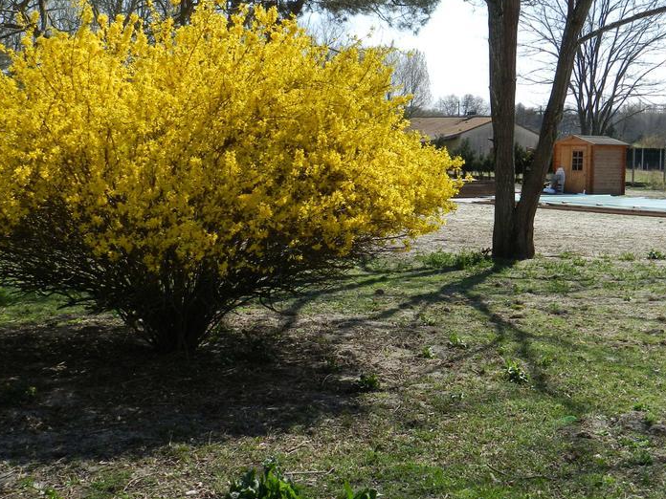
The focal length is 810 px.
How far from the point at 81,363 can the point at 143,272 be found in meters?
1.02

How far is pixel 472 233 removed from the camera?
1422cm

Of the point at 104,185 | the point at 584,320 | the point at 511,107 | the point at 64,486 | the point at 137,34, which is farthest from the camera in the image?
the point at 511,107

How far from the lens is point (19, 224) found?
471 centimetres

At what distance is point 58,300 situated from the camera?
24.7 ft

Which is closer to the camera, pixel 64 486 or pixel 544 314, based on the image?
pixel 64 486

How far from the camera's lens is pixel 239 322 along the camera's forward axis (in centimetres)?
665

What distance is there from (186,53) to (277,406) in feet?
6.97

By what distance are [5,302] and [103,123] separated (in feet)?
11.4

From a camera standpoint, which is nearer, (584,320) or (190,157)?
(190,157)

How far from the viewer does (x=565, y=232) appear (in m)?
14.5

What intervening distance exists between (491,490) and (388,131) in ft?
9.06

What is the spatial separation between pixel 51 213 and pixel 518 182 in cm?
3009

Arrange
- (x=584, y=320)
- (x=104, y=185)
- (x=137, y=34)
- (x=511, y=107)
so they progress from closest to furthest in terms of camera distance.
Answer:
(x=104, y=185)
(x=137, y=34)
(x=584, y=320)
(x=511, y=107)

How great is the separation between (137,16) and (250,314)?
9.11 feet

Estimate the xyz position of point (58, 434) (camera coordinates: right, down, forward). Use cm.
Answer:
(-135, 91, 414)

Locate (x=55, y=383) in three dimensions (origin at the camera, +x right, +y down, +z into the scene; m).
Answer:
(-1.64, 0.79, 4.95)

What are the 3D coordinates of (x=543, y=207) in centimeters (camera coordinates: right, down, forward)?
(565, -111, 2140)

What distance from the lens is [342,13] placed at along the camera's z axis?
47.9 ft

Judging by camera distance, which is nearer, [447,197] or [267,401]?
[267,401]

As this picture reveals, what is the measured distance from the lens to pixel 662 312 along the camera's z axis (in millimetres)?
7126

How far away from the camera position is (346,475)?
11.8ft

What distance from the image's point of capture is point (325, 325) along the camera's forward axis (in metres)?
6.63
